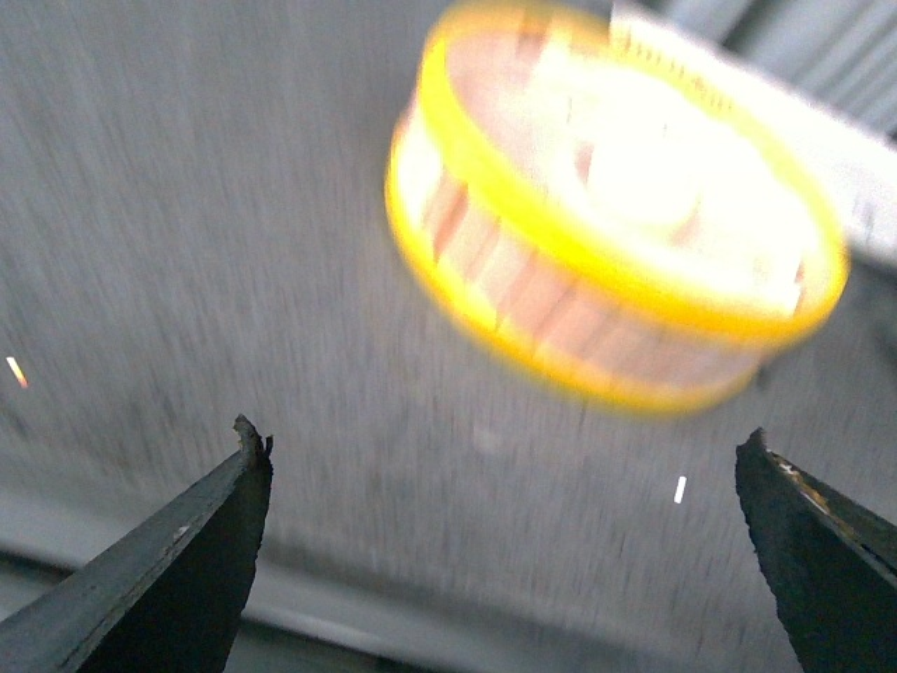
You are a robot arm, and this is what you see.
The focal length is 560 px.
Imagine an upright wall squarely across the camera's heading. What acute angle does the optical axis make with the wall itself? ~46°
